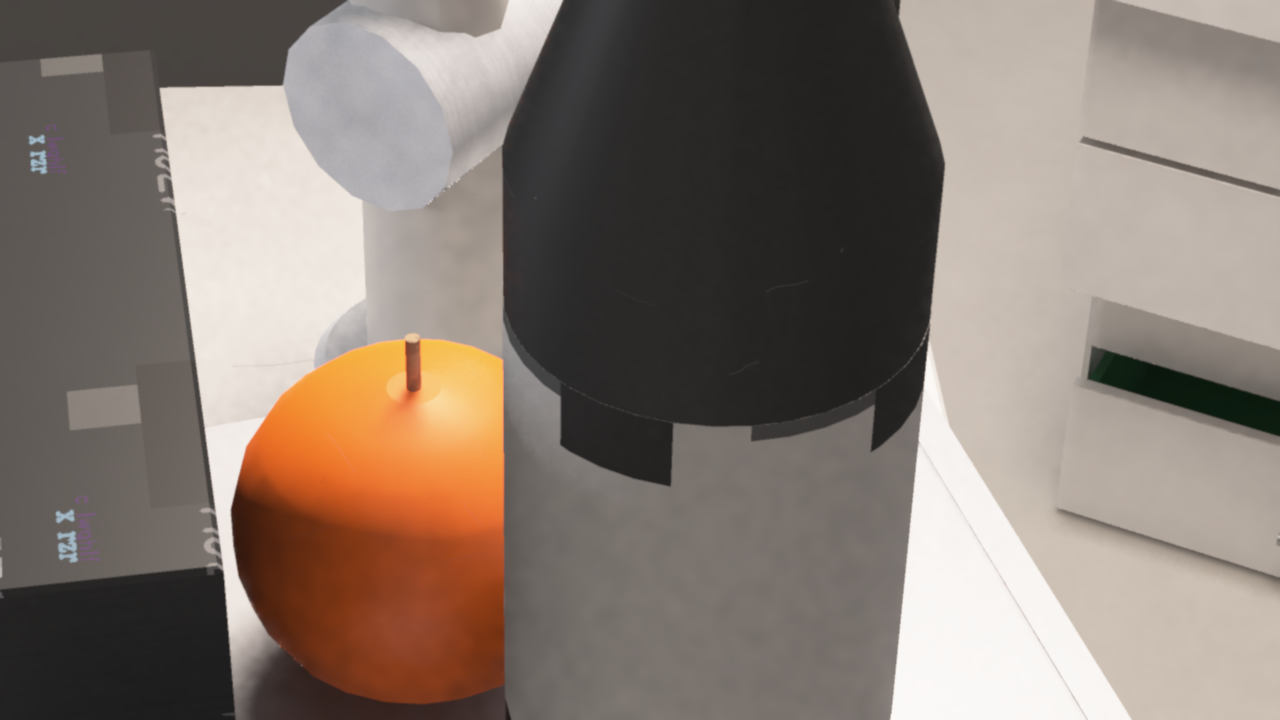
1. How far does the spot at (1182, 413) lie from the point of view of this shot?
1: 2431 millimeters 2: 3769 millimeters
1
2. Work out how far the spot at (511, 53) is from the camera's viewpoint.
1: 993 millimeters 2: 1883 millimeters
1
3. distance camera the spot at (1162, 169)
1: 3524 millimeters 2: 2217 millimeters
2
